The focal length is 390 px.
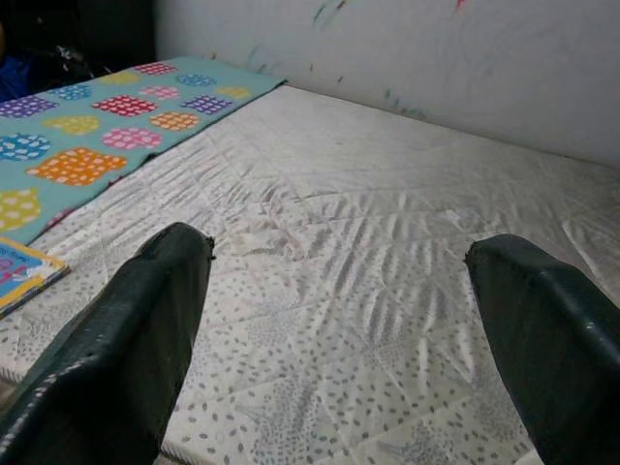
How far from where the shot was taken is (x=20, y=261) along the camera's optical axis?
1.817ft

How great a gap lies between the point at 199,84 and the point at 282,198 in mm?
712

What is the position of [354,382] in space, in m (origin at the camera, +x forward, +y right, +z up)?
(0.484, 0.054, -0.186)

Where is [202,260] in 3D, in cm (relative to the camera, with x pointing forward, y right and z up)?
(9.6, -2.6, -0.7)

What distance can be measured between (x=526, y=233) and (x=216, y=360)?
2.369 ft

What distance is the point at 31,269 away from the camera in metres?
0.544

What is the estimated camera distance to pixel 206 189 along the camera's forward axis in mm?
796

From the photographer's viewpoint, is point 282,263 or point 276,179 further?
point 276,179

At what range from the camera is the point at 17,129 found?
0.868 m

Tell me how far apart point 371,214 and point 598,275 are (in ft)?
1.510

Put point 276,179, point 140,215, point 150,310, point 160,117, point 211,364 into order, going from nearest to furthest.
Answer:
1. point 150,310
2. point 211,364
3. point 140,215
4. point 276,179
5. point 160,117

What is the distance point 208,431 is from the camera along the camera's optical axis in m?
0.408

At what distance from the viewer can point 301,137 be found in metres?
1.107

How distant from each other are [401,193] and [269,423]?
632 mm

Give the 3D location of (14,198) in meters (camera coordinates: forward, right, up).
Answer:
(0.670, -0.498, 0.053)

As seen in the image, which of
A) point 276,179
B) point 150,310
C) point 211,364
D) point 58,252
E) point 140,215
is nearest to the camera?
point 150,310

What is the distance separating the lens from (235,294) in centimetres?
57.1

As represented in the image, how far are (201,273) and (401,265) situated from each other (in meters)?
0.627

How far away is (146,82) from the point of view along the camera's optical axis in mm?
1232

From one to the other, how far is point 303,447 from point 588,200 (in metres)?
1.062

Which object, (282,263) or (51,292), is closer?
(51,292)

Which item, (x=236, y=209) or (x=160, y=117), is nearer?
(x=236, y=209)

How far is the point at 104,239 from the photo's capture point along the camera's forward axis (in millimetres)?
628
